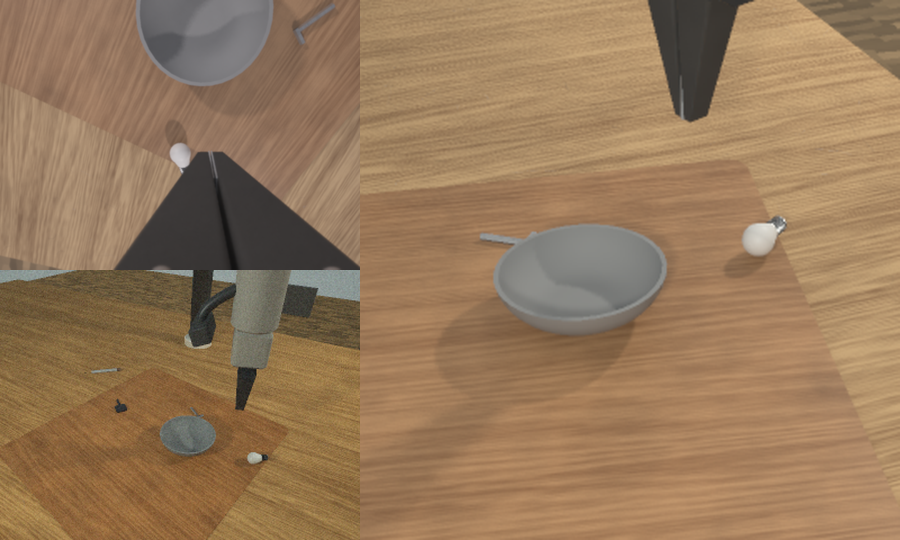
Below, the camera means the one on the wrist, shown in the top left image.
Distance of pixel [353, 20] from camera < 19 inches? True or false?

true

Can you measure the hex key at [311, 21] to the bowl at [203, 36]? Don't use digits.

four inches

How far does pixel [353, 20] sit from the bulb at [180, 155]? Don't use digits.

eight inches

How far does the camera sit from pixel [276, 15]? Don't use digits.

eight inches

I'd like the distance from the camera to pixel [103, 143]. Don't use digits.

ten inches

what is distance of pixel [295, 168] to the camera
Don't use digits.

ten inches

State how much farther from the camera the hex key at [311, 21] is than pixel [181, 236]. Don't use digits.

five inches

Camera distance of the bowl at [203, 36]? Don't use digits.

eight inches

